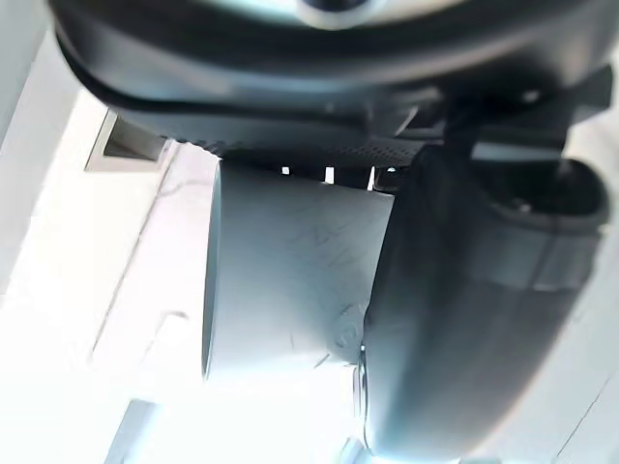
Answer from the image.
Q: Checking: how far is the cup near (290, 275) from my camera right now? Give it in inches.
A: 3.4 in
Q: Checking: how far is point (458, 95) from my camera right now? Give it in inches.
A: 1.9 in
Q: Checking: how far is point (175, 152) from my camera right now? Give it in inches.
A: 30.5 in
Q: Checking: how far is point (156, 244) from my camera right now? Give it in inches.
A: 32.4 in
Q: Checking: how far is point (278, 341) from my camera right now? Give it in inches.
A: 3.3 in
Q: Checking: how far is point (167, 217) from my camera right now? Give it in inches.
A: 32.0 in
